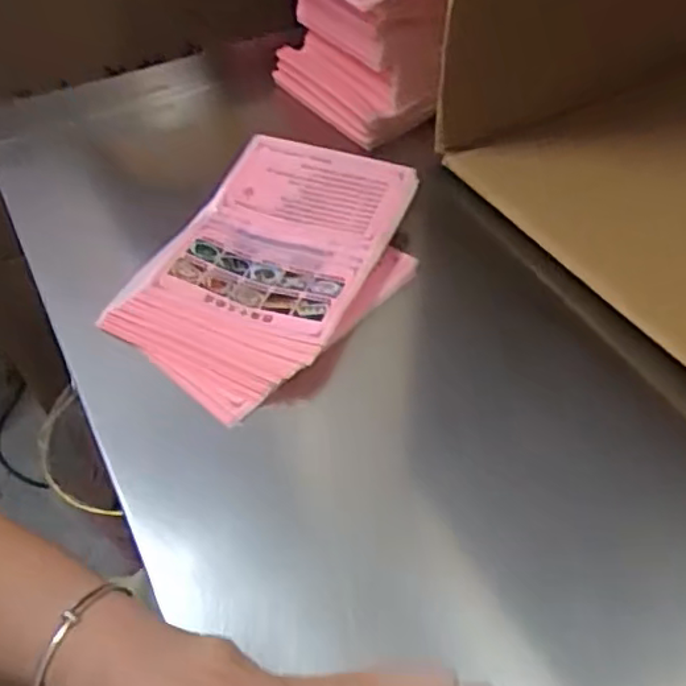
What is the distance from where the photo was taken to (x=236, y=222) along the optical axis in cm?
49.4

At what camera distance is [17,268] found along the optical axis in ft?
3.282

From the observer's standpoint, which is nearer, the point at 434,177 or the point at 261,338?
the point at 261,338

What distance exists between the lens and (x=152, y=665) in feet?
0.949

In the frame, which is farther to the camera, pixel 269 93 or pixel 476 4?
pixel 269 93

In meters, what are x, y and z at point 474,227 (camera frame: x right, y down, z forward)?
(0.092, -0.081, 0.516)

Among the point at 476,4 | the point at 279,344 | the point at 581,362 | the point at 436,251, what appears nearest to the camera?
the point at 476,4

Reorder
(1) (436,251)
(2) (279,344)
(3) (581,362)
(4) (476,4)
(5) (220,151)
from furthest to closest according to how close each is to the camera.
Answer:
(5) (220,151), (1) (436,251), (3) (581,362), (2) (279,344), (4) (476,4)

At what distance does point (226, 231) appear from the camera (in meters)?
0.487

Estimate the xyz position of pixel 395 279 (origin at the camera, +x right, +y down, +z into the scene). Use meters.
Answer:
(0.034, -0.042, 0.482)

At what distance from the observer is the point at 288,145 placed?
52.7 centimetres

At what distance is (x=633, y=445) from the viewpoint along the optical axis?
49.0 cm

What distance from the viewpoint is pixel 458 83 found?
433 mm

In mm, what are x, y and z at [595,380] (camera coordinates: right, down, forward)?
(172, 26, 500)

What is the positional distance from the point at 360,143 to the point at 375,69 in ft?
0.179

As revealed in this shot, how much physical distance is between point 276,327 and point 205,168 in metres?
0.401

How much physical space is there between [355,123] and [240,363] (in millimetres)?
237

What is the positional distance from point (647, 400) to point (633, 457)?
0.047m

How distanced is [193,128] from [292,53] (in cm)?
17.8

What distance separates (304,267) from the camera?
46.9cm

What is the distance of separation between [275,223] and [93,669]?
295mm

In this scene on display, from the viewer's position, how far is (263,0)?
78.8 centimetres

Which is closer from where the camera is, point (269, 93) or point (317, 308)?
point (317, 308)
